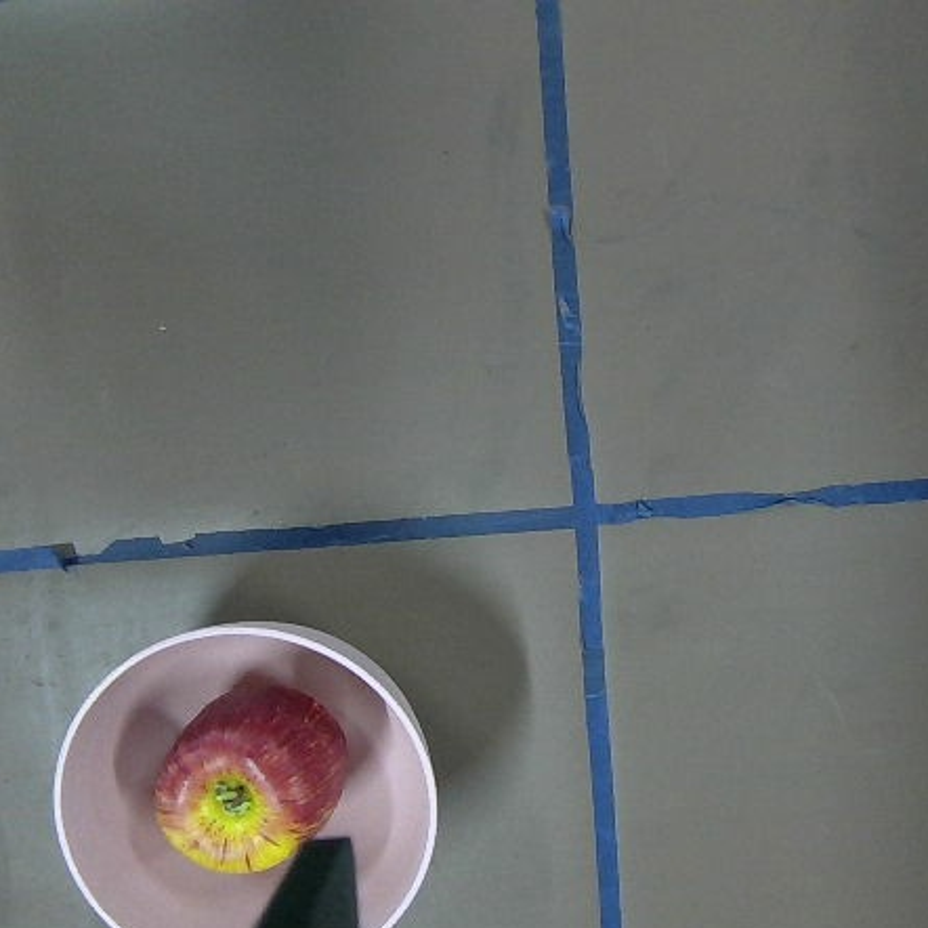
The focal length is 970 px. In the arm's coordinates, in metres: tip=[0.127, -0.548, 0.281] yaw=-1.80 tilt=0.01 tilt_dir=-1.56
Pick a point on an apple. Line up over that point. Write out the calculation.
Apple: at (248, 786)
Going straight down, the gripper lands at: (594, 577)
Gap right in the picture ≈ -0.137 m
Gap up in the picture ≈ -0.069 m
Picture right, in the arm's axes = (cos(yaw), sin(yaw)) = (cos(-1.80), sin(-1.80)) = (-0.227, -0.974)
Picture up, in the arm's axes = (-sin(yaw), cos(yaw)) = (0.974, -0.227)
Move = gap right × picture right + gap up × picture up = -0.137 × (-0.227, -0.974) + (-0.069) × (0.974, -0.227) = (-0.036, 0.149) m
Goal = tip + move = (0.127, -0.548) + (-0.036, 0.149) = (0.091, -0.399) m
Distance to move = √((-0.036)² + 0.149²) = 0.153 m
Lined up before moving (within 0.02 m)? 0.153 ≥ 0.02, so no
